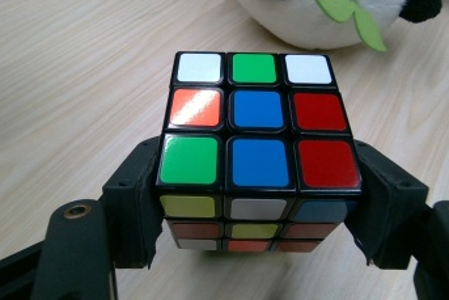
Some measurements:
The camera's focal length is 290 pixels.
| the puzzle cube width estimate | 0.05 metres |
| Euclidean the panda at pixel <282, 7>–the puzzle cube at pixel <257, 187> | 0.16 metres |
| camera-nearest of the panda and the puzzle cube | The puzzle cube |
